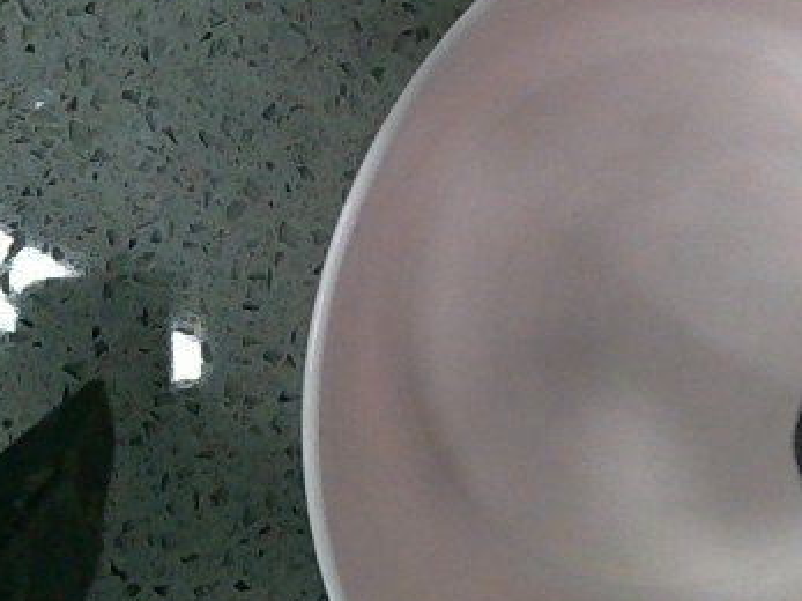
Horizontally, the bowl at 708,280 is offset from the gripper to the right.
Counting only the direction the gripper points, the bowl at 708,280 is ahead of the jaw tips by 3.6cm.
